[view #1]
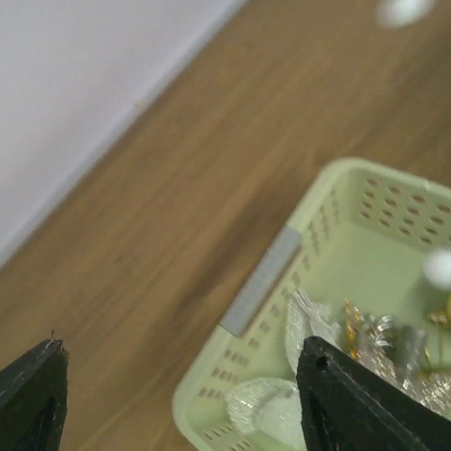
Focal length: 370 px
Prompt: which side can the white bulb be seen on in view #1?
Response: Right

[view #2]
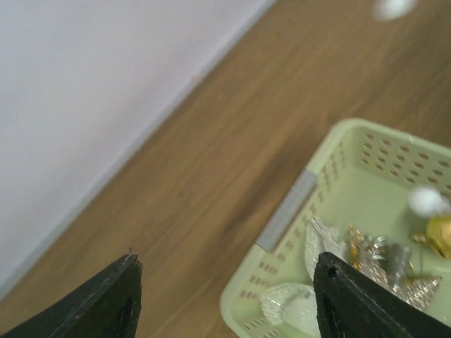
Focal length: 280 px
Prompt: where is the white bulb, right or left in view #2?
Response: Right

